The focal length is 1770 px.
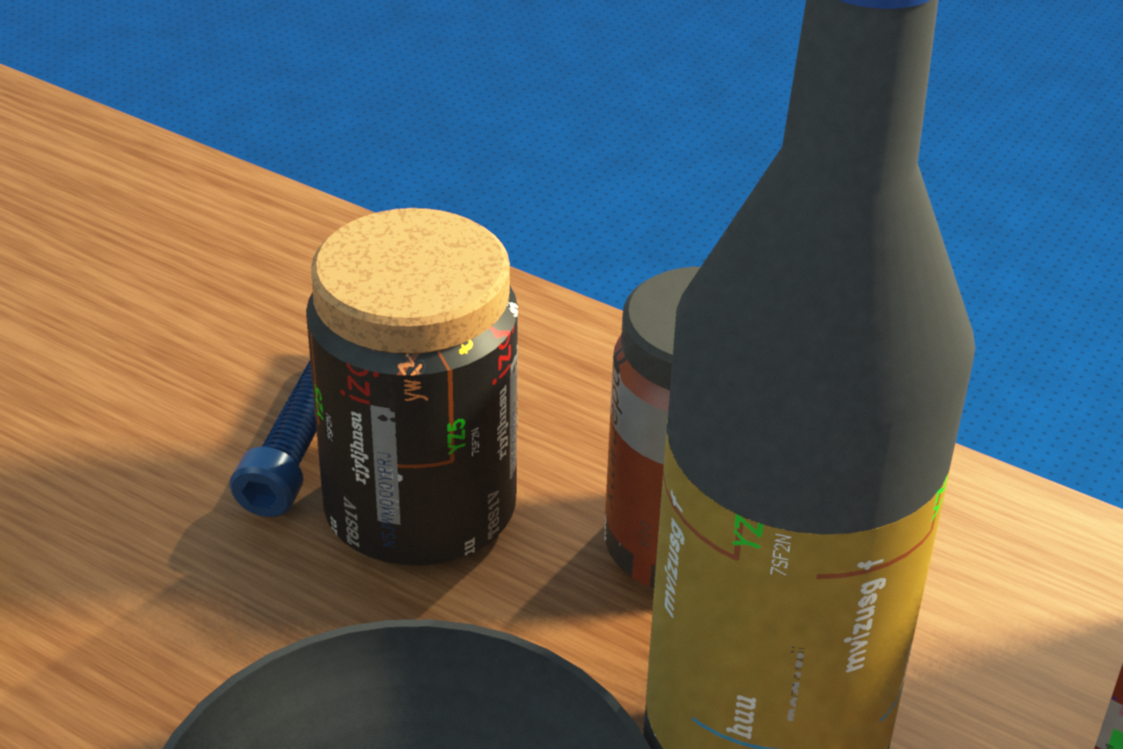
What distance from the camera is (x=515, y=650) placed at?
561 mm

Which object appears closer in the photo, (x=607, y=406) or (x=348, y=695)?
(x=348, y=695)

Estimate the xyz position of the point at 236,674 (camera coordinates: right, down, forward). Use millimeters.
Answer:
(-101, 93, 547)

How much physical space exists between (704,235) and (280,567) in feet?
5.959

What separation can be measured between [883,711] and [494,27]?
2446 mm

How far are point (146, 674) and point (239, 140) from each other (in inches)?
80.72

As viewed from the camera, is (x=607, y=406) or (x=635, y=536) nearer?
(x=635, y=536)

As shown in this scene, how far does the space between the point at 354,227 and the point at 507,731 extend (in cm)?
17.8

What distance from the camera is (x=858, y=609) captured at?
46.4 centimetres

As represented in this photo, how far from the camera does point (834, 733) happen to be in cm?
49.6

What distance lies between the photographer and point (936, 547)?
654mm

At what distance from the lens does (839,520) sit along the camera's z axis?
1.447 feet

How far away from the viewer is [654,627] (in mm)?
515

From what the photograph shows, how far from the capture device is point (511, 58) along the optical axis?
2777mm

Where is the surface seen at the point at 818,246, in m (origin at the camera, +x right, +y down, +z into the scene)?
(0.060, -0.030, 0.411)

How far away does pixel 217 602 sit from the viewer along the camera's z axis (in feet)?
2.050

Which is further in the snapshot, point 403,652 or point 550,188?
point 550,188
